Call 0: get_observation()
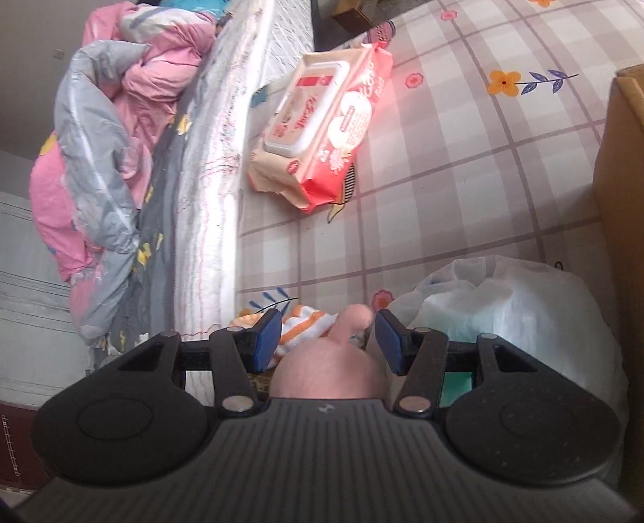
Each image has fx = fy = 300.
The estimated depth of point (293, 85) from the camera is 30.2 cm.
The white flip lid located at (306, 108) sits 27.0 cm from the camera.
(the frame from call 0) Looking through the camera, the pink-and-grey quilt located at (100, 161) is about 55.4 cm away.
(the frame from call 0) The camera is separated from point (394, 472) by 3.9 cm.
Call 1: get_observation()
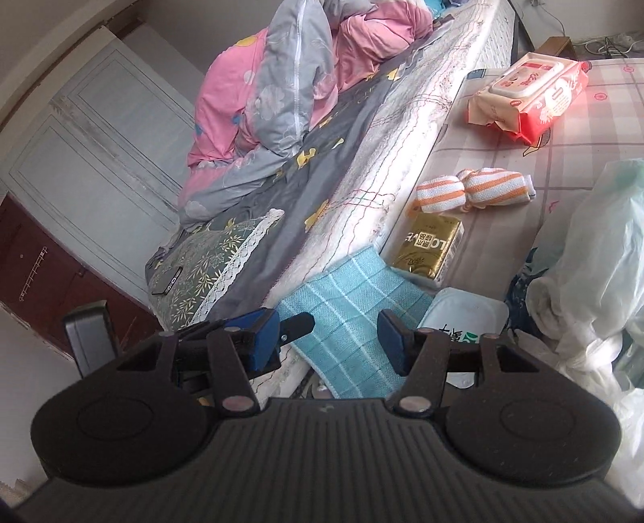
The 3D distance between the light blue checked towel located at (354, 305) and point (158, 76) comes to 297.2 cm.
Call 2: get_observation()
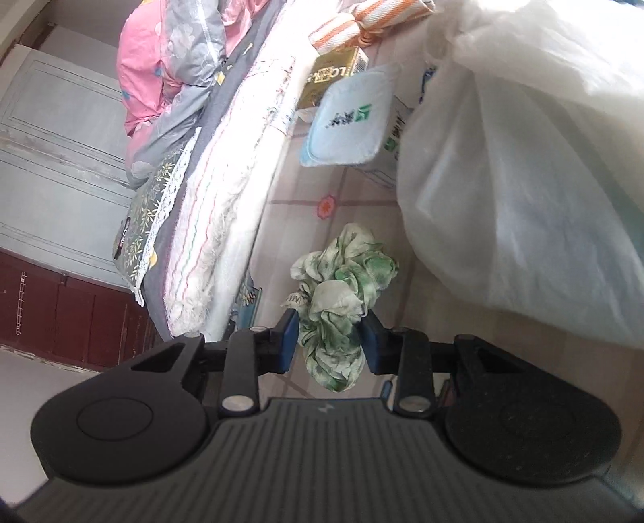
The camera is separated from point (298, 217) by 26.6 cm.
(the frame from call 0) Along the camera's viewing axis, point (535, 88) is 17.7 cm out.
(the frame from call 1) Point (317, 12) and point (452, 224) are 75.3 cm apart.
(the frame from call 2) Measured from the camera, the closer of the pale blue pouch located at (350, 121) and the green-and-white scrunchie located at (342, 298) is the green-and-white scrunchie.
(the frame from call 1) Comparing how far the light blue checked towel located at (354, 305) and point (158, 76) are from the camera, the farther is point (158, 76).
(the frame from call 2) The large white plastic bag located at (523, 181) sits 6.6 cm from the camera.
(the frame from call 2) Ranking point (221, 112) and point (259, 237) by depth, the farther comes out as point (221, 112).
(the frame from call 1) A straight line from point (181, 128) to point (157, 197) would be 68.1 cm long.
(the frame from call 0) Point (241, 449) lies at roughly 4.4 cm from the camera.
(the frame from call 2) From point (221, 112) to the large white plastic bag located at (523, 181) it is 44.9 cm.
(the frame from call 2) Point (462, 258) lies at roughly 9.6 cm from the camera.
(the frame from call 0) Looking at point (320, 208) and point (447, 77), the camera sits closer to point (447, 77).
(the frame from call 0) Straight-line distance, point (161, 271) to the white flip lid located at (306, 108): 38.9 cm.
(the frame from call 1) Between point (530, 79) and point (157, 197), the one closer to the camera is point (530, 79).
